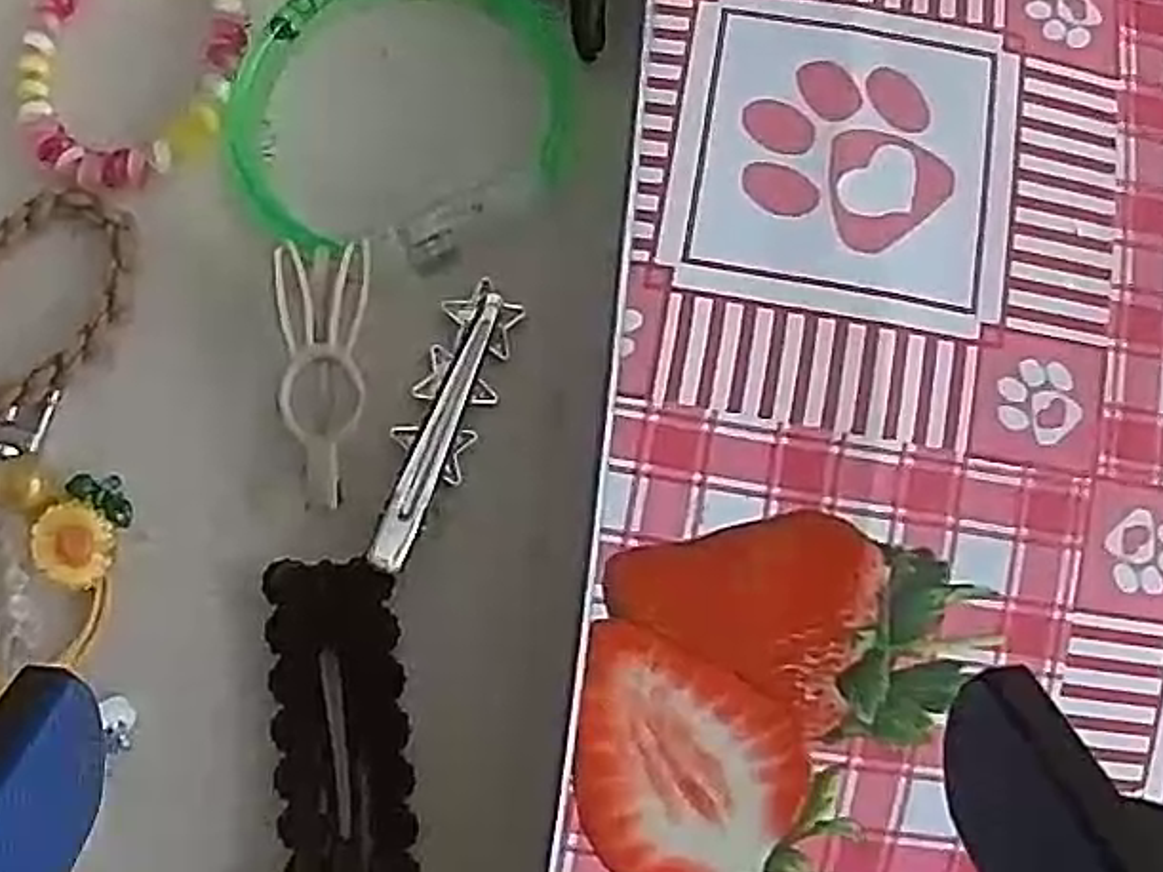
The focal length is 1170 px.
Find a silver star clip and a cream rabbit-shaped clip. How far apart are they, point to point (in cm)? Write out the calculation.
Silver star clip: pixel (442, 429), depth ≈ 23.4 cm
Cream rabbit-shaped clip: pixel (322, 379), depth ≈ 24.5 cm
Difference across the image ≈ 2.8 cm
Depth difference = 24.5 − 23.4 = 1.1 cm
Straight-line distance = √(difference across the image² + depth difference²) = √(2.8² + 1.1²) = 3.0 cm
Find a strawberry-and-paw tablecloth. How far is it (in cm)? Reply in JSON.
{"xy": [1120, 132], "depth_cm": 24.1}
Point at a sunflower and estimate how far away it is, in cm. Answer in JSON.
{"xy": [67, 543], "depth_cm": 23.3}
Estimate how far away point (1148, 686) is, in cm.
21.8
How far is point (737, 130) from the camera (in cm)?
25.1
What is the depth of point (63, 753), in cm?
10.6
